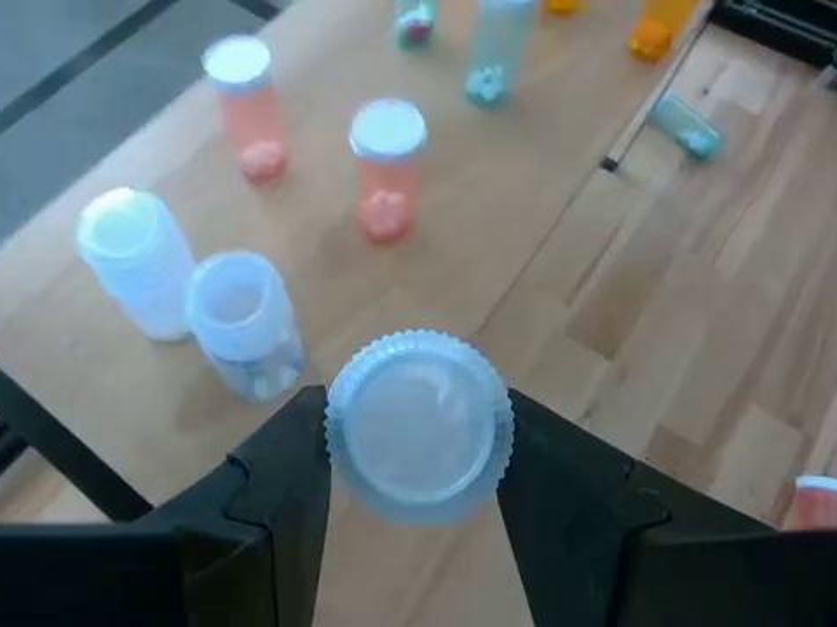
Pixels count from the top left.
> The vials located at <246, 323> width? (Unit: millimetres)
31
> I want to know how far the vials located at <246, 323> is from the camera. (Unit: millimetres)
172
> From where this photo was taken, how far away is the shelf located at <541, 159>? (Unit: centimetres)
27.3
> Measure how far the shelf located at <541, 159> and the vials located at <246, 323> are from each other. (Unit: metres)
0.176
